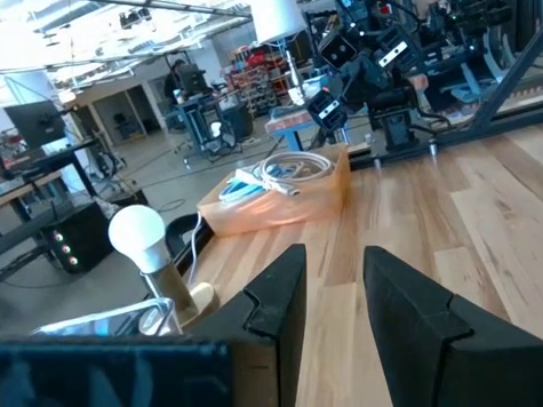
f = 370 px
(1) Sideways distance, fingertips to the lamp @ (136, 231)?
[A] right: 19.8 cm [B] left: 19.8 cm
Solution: B
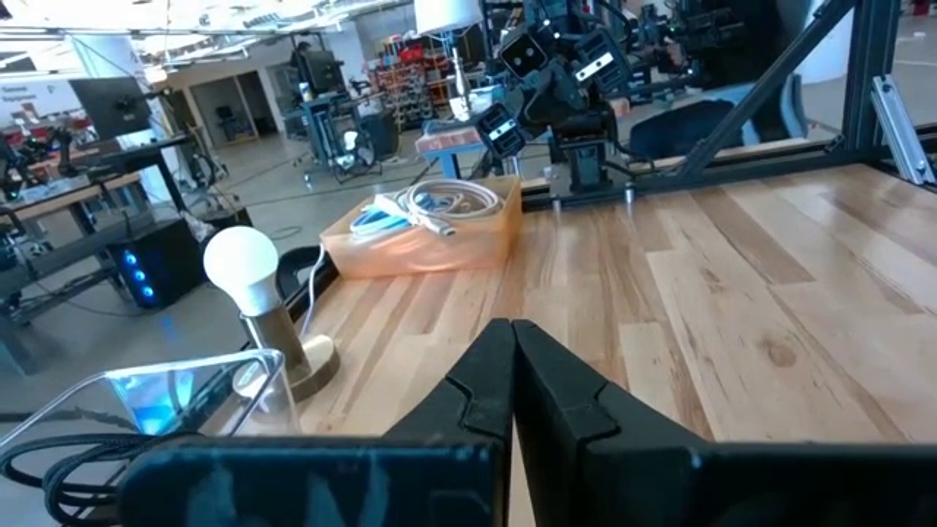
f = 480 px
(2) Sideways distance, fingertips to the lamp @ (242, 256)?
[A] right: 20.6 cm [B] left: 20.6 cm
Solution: B
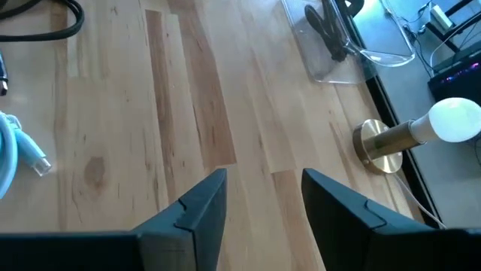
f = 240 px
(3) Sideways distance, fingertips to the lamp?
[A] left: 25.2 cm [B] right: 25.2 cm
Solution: B
